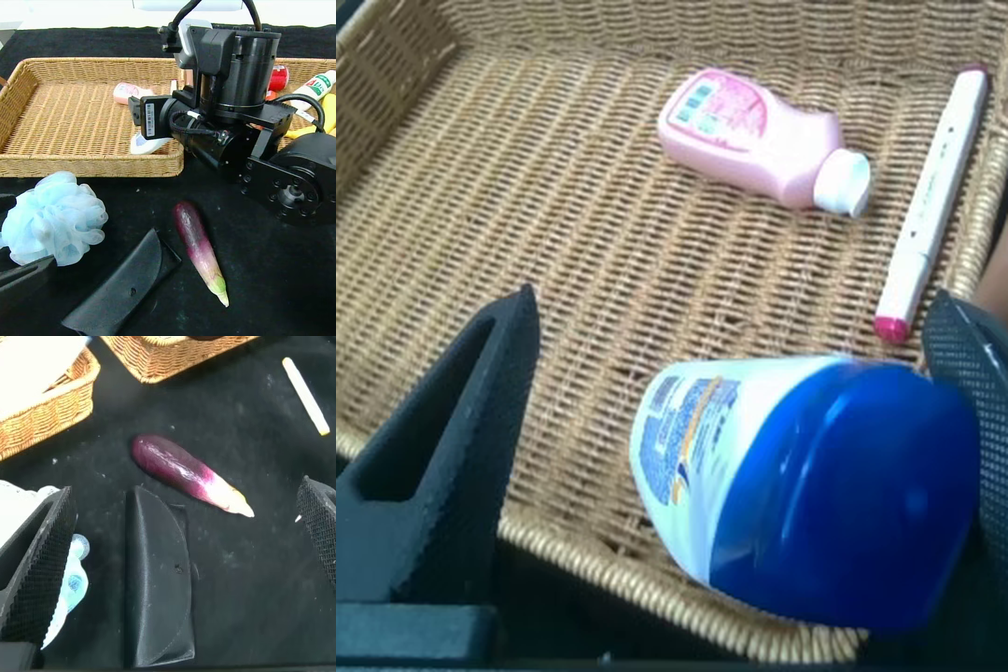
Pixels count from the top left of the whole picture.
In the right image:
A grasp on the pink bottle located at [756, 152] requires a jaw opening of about 4 cm.
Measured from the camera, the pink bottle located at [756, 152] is 29 cm away.
